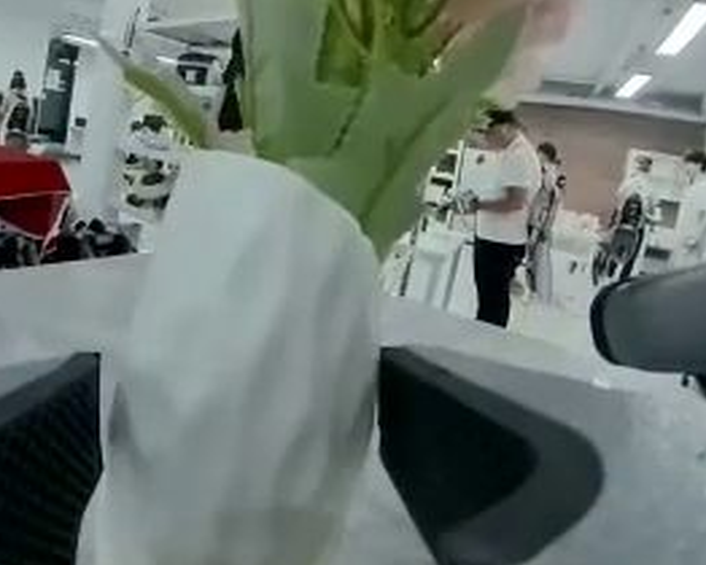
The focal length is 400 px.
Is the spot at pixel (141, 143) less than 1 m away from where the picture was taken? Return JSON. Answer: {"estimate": false}
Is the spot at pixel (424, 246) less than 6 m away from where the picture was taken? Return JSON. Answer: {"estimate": true}
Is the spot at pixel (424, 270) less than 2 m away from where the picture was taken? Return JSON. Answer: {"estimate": false}
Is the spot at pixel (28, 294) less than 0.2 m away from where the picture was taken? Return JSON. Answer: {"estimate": false}
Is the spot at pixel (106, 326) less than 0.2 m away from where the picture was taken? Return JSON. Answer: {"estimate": false}
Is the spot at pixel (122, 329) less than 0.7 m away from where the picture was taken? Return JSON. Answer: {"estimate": true}
